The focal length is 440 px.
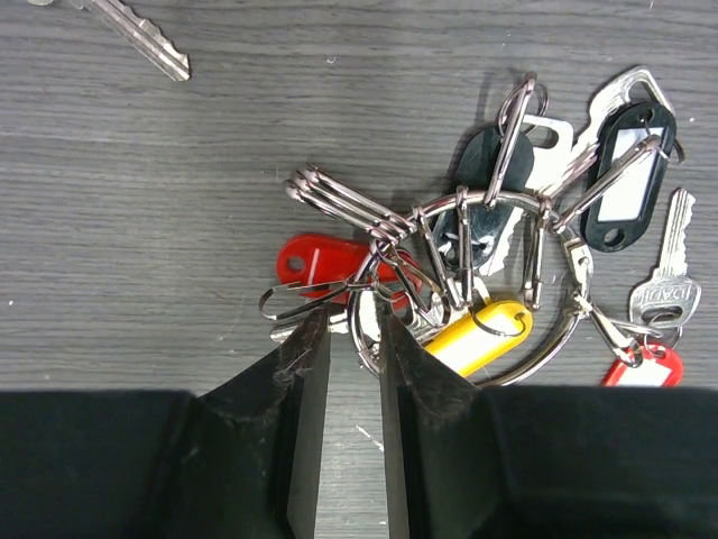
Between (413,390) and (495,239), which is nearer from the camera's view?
(413,390)

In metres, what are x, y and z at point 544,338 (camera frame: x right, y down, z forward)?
(0.070, 0.025, 0.165)

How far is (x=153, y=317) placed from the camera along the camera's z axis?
0.488ft

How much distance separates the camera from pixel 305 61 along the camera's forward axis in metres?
0.12

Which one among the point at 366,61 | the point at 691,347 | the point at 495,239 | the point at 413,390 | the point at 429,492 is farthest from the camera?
the point at 691,347

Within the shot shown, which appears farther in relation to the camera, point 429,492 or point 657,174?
point 657,174

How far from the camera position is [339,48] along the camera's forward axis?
119 mm

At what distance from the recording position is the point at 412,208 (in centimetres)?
13.8

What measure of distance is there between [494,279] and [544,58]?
6.9 centimetres

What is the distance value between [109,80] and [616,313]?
183 mm

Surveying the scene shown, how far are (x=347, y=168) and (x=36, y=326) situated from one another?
11.7 centimetres

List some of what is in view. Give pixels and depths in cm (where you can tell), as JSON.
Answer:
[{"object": "red tag", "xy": [320, 262], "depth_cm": 14.2}, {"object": "white label", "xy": [627, 181], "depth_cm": 13.8}, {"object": "loose silver key", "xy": [140, 34], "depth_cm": 11.3}, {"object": "plain silver key", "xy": [664, 290], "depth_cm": 15.9}, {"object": "keyring", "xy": [583, 275]}, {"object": "yellow tag", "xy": [488, 330], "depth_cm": 15.6}]

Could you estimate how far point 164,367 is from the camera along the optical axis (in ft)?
0.52

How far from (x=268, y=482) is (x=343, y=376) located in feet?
0.34

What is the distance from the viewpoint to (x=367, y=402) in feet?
0.56

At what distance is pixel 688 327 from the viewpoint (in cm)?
16.8

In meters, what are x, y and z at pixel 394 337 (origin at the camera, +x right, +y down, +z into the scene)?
(0.009, 0.017, 0.116)

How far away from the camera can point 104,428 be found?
0.110 ft
